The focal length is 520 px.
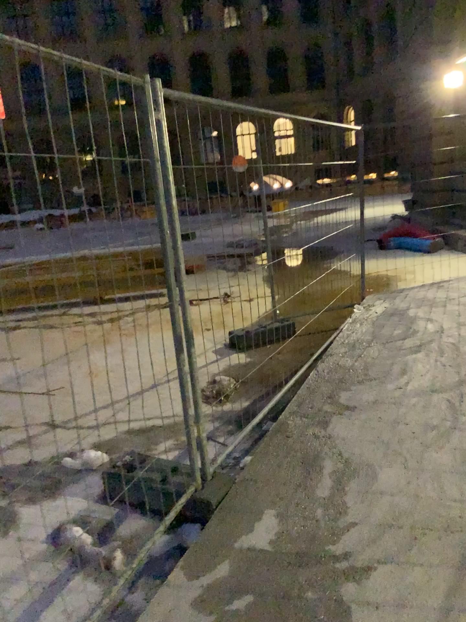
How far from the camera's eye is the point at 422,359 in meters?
3.65

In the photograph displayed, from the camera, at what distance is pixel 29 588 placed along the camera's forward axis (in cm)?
206

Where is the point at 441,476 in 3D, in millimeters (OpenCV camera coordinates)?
(960, 787, 2363)

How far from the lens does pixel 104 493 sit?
103 inches

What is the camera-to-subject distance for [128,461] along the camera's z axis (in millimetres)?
2762

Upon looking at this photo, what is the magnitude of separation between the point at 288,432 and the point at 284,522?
771mm

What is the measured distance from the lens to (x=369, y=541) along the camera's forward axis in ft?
6.70

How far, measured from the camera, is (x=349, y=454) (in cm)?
264

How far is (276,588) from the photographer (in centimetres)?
187

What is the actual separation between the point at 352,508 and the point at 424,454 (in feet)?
1.78

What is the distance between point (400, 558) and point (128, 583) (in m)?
1.04

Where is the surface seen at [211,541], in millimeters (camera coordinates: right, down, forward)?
(-87, 992, 2158)

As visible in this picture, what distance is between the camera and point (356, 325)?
4.57 meters

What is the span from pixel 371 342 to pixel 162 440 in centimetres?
187

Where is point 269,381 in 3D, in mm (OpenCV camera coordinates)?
(240, 493, 3297)

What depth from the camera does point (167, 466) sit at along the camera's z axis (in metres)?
2.66
